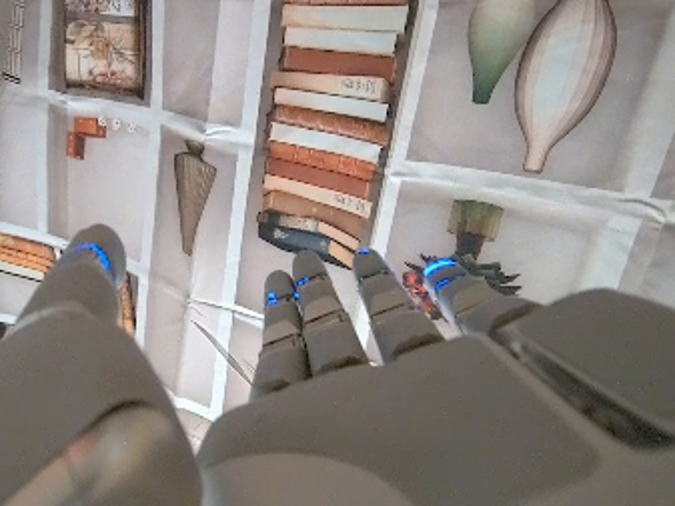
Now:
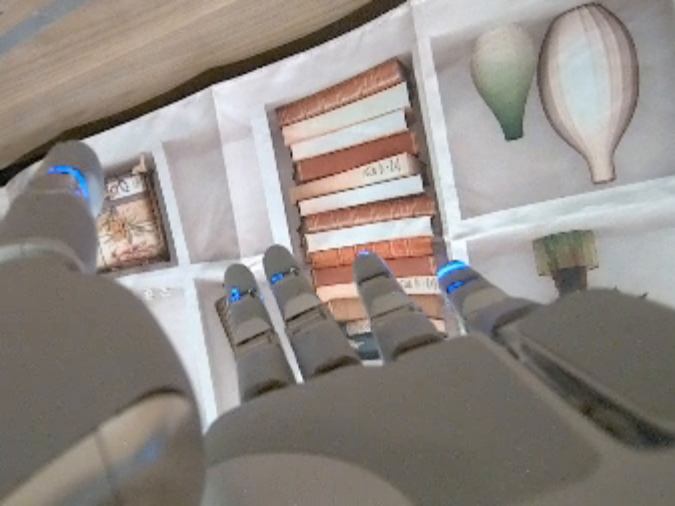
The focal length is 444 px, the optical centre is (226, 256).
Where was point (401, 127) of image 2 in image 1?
[388, 50]
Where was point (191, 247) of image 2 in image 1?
[166, 93]
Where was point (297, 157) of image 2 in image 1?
[288, 41]
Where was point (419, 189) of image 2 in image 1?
[382, 117]
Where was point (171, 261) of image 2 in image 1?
[144, 99]
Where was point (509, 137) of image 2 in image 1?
[476, 99]
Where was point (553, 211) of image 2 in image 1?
[482, 180]
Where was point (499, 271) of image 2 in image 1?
[417, 216]
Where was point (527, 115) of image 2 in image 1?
[499, 84]
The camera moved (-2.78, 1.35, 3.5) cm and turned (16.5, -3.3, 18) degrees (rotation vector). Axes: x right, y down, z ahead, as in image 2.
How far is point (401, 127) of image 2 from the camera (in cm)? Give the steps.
Match in image 1: (388, 50)
Lens distortion: small, but non-square pixels can throw off triangulation
Estimated depth ≈ 39.8 cm
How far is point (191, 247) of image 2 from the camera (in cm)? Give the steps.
Match in image 1: (166, 93)
Lens distortion: small, but non-square pixels can throw off triangulation
Estimated depth ≈ 55.3 cm
